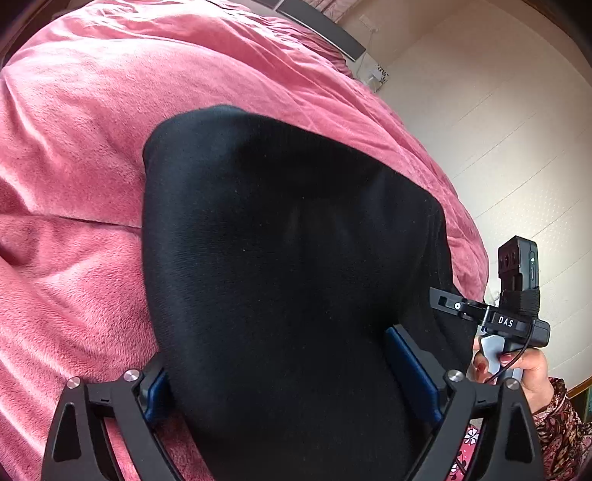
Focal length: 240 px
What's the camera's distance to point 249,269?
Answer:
The depth is 8.5 cm.
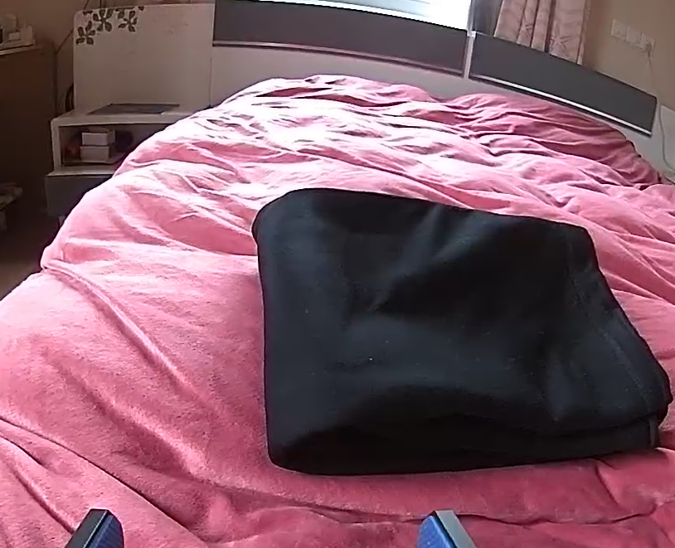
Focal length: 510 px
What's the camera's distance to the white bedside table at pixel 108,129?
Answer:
The depth is 166.2 cm.
